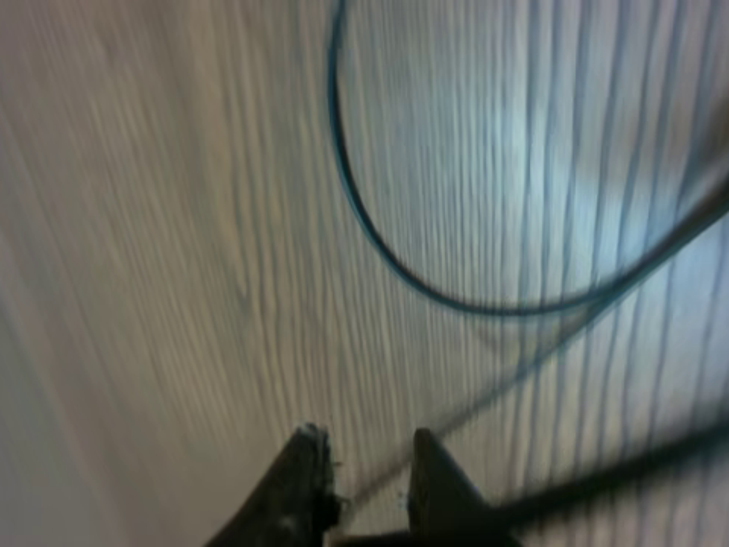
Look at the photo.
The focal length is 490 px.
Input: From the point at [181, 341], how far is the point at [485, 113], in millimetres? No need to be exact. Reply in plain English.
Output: The 3D distance between the point at [181, 341] and the point at [485, 113] comes to 269 mm.
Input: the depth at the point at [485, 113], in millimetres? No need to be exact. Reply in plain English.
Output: Seen from the camera, the point at [485, 113] lies at a depth of 179 mm.
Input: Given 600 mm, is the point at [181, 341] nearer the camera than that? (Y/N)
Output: Y
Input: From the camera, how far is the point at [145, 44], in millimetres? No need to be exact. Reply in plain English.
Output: In camera coordinates, the point at [145, 44] has a depth of 257 mm.
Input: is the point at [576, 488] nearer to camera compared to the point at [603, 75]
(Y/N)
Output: N
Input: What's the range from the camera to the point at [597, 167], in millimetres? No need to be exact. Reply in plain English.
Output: From where the picture was taken, the point at [597, 167] is about 166 mm away.
